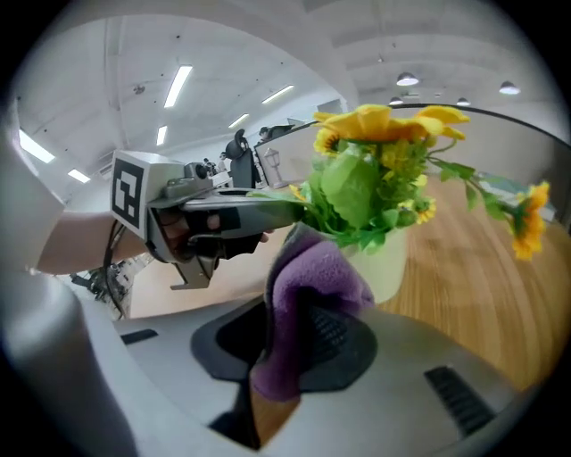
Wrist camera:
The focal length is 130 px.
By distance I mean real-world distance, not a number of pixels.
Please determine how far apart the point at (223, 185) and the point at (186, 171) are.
3577 mm.

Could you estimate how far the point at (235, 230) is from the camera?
110 mm.

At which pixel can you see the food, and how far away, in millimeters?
I can't spot any food.

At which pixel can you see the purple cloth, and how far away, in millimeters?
(312, 267), 86 mm

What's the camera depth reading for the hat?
No hat in view, so I can't say.

